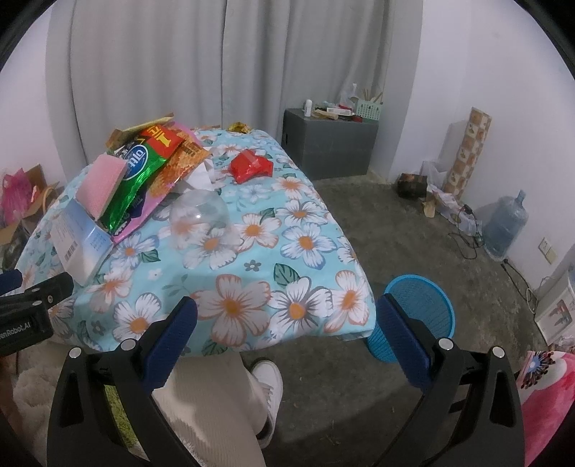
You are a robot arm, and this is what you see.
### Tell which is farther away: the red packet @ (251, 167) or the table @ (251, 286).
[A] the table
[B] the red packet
[B]

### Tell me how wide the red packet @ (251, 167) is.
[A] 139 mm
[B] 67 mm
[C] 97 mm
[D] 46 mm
[B]

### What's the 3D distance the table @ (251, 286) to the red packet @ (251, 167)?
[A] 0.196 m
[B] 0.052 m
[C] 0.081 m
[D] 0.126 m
[A]

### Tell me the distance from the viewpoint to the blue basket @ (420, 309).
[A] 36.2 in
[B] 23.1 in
[B]

